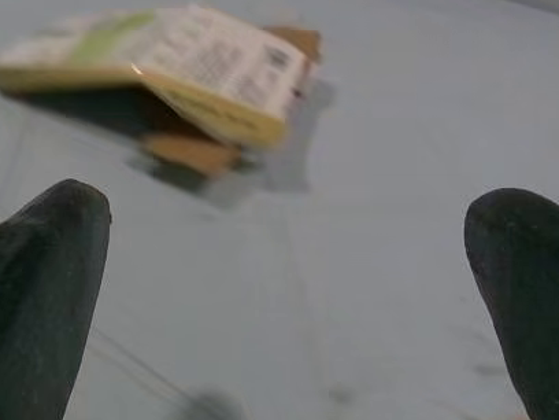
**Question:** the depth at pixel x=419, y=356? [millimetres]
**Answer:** Pixel x=419, y=356 sits about 189 millimetres away.

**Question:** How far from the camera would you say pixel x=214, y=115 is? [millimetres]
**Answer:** Looks like 250 millimetres.

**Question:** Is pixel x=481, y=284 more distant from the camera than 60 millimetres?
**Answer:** Yes

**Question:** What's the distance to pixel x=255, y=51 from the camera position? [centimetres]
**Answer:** Somewhere near 31 centimetres.

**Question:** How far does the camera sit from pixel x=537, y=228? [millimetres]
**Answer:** 85 millimetres.

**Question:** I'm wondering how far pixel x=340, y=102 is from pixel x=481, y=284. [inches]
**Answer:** I get 10 inches.

